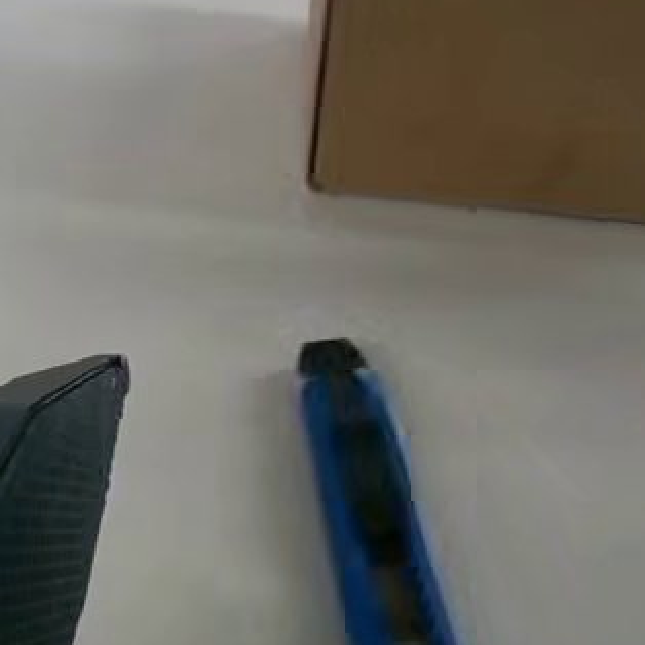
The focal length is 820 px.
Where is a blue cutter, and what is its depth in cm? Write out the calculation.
Position in the image: (376, 586)
Endpoints: (341, 602), (437, 579)
Size in pixels = √((437 - 341)² + (602 - 579)²) = 99 px
Real size ≈ 1.5 cm
Depth = focal length × real size / size in pixels = 820 × 1.5 / 99 = 12.4 cm
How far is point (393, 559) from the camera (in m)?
0.12
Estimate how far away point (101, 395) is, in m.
0.09
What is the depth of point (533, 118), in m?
0.17
